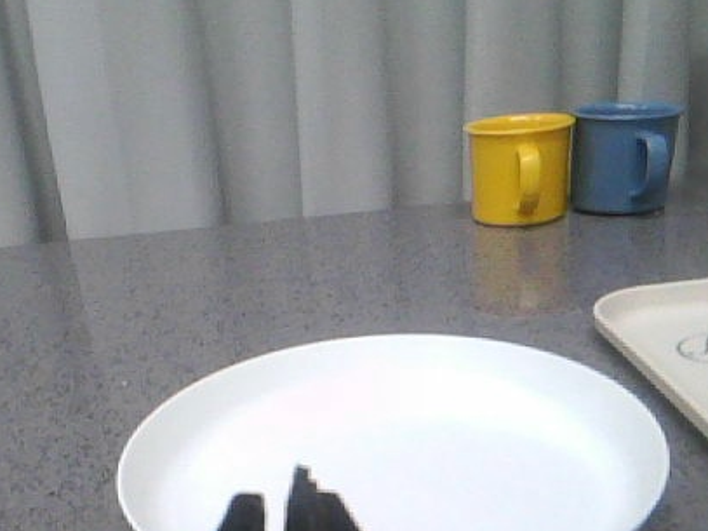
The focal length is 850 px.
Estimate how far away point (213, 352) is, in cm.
44.6
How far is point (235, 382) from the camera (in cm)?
36.4
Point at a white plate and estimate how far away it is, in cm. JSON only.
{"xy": [402, 451], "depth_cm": 32.6}
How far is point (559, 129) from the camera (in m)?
0.585
